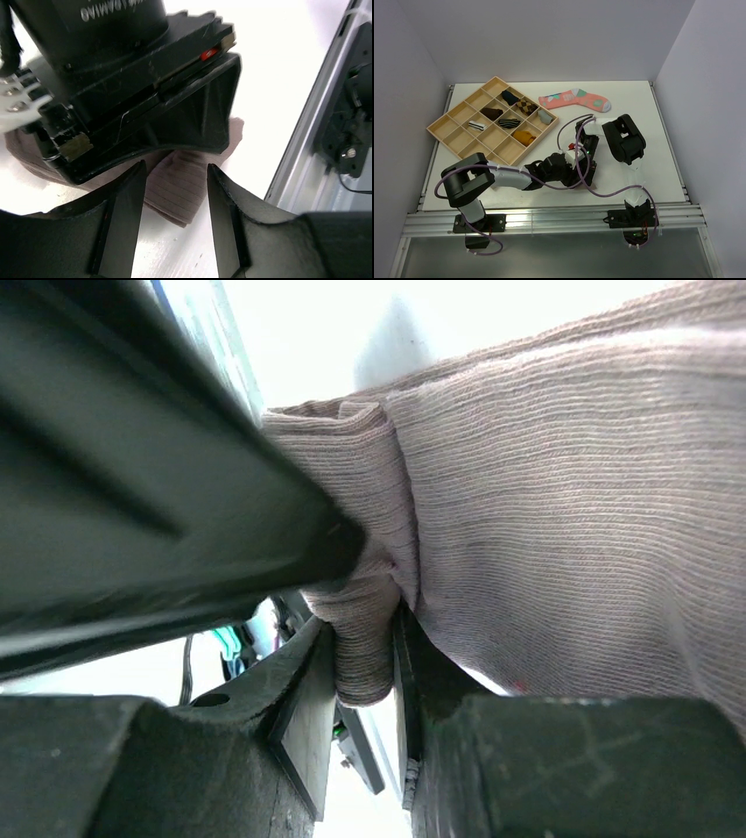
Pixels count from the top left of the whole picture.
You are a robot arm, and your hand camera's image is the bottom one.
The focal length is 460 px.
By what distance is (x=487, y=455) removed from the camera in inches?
3.41

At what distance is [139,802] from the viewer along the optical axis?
3.2cm

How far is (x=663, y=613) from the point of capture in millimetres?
74

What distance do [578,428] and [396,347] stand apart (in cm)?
4.8

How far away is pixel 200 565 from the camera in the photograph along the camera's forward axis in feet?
0.213

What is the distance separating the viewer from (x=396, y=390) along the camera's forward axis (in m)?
0.104

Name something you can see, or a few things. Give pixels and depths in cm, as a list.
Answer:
- taupe sock (548, 489): 8.1 cm

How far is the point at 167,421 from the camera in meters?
0.067

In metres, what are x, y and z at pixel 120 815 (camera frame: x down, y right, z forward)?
(0.017, -0.017, 0.030)

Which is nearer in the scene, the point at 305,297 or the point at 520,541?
the point at 520,541

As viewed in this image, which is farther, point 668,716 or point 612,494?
point 612,494

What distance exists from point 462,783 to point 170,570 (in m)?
0.048

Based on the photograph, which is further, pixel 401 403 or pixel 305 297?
pixel 305 297

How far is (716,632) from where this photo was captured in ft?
0.214

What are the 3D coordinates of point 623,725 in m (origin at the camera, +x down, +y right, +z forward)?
(0.012, 0.017, 0.032)

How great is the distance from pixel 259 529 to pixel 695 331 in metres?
0.064

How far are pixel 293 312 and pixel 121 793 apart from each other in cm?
13.3

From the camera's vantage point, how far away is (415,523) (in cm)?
11.5
